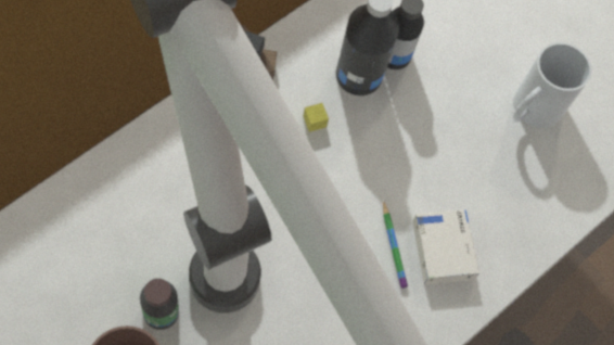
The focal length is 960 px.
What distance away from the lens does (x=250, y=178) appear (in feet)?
4.113

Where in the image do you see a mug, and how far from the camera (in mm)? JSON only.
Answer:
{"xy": [544, 94], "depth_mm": 1253}

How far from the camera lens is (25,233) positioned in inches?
47.03

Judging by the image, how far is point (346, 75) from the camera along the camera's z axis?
128.5cm

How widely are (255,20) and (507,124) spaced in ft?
2.654

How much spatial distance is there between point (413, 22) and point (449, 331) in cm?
39.7

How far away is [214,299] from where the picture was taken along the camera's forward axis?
3.766 feet

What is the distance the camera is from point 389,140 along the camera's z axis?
1295 millimetres

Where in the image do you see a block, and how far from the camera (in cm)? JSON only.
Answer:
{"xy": [316, 117], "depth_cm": 126.9}

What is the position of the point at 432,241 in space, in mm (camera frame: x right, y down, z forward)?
(158, 87, 1213)

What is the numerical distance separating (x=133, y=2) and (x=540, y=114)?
682mm

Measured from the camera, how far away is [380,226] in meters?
1.244

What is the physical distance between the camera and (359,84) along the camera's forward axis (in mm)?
1288

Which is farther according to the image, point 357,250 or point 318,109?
point 318,109

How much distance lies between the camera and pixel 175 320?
1158mm

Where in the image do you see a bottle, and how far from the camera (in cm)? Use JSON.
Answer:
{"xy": [367, 46], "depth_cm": 120.2}

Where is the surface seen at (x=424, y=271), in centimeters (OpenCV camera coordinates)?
(14.8, 12.5, 120.8)

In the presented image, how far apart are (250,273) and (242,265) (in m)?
0.078
